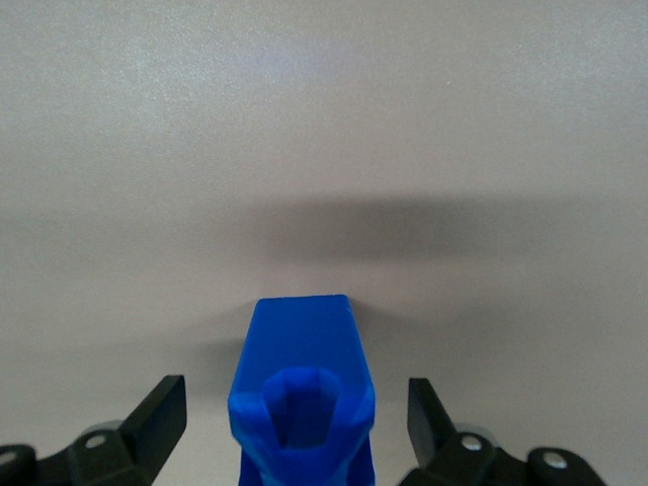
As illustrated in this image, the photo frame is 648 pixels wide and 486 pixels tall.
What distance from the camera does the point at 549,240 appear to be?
19.3 centimetres

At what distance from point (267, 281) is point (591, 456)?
21.5 cm

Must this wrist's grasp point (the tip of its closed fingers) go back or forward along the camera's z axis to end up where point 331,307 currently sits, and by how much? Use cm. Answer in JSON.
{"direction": "forward", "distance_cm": 2.5}

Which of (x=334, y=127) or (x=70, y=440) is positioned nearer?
(x=334, y=127)

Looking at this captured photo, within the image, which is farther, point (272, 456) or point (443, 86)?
point (443, 86)

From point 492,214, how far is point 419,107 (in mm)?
62

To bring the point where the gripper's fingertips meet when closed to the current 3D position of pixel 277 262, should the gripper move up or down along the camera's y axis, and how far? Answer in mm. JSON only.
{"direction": "up", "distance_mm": 44}

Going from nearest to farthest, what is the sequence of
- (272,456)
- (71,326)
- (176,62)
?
(272,456) → (176,62) → (71,326)

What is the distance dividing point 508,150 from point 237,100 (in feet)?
0.415

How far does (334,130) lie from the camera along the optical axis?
0.578 feet

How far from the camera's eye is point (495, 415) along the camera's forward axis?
0.709 feet

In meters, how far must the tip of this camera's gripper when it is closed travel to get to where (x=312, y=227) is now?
0.069

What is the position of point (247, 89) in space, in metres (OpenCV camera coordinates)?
(-0.035, -0.067, 0.170)

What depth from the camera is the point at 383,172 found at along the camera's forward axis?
18.2 centimetres

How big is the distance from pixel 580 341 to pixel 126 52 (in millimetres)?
263

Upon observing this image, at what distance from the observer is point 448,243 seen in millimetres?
191

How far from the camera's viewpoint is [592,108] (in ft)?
0.587

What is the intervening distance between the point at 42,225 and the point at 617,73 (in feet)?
0.897

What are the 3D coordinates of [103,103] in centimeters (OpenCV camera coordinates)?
(-9.8, -6.1, 16.9)

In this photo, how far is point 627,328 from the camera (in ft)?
0.680

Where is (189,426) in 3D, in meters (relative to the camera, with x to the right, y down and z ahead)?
(-0.075, 0.099, 0.209)

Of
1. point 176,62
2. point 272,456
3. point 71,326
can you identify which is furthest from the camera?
point 71,326

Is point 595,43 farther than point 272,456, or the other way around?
point 595,43

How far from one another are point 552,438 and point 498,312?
8.9 cm

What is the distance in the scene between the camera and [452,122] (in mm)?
177

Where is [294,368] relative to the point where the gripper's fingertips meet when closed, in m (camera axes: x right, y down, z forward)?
(-0.002, -0.012, -0.025)

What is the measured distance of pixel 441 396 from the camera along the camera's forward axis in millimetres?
212
